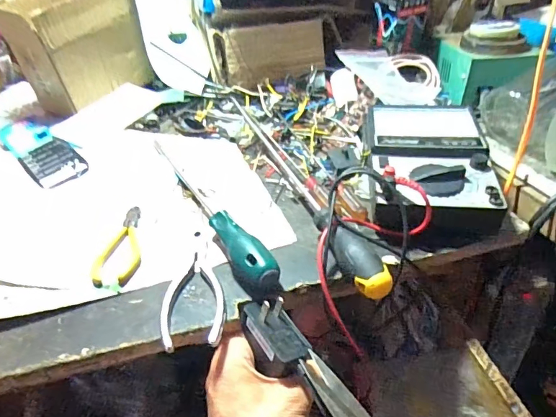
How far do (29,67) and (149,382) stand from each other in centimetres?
43.3

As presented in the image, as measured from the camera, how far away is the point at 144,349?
306 millimetres

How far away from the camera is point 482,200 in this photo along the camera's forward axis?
35.1 centimetres

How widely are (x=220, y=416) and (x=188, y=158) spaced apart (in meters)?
0.30

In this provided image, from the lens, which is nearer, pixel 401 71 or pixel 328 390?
pixel 328 390

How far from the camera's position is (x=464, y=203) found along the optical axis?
0.35 m

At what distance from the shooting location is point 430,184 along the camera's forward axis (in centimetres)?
36.8

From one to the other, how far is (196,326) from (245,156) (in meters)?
0.24

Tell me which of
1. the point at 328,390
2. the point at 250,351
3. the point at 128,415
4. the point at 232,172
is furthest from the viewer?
the point at 232,172

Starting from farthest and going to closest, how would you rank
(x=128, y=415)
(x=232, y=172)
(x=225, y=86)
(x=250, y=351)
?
(x=225, y=86), (x=232, y=172), (x=128, y=415), (x=250, y=351)

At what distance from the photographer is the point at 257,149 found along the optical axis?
51.8 centimetres

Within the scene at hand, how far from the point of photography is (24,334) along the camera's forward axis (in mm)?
309

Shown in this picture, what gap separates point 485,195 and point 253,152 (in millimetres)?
267

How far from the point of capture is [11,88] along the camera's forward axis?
2.361ft

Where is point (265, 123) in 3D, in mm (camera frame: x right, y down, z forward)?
(-17, -112, 551)

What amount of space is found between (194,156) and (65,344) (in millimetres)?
258

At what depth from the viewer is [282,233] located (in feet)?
1.25

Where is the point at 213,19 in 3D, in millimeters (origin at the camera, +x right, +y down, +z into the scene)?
(-87, -256, 565)

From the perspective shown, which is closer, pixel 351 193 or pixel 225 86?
pixel 351 193

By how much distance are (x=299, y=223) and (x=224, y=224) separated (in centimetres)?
7.5

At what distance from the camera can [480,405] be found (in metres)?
0.37

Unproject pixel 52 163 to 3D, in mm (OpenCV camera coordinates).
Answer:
(-265, -53, 492)
